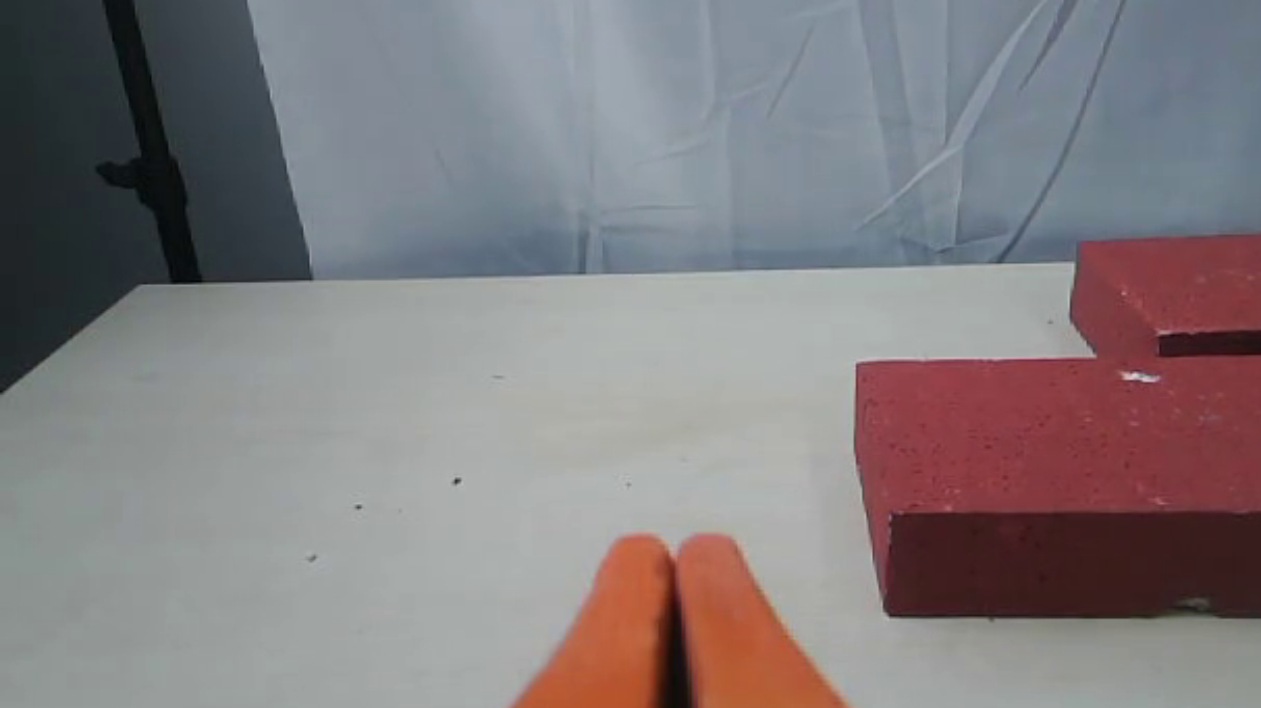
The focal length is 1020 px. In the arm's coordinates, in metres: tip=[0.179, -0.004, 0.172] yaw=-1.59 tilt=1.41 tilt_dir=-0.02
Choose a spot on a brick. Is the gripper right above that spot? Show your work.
Brick: at (1035, 484)
Spot straight below the gripper: below the image
Error right in the image ≈ 0.138 m
Error up in the image ≈ 0.218 m
Image right, in the arm's axes = (cos(yaw), sin(yaw)) = (cos(-1.59), sin(-1.59)) = (-0.019, -1.000)
Image up, in the arm's axes = (-sin(yaw), cos(yaw)) = (1.000, -0.019)
Move = error right × image right + error up × image up = 0.138 × (-0.019, -1.000) + 0.218 × (1.000, -0.019) = (0.215, -0.142) m
New position = tip + move = (0.179, -0.004) + (0.215, -0.142) = (0.394, -0.146) m
Distance to move = √(0.215² + (-0.142)²) = 0.258 m
Lined up (within 0.02 m)? 0.258 ≥ 0.02, so no
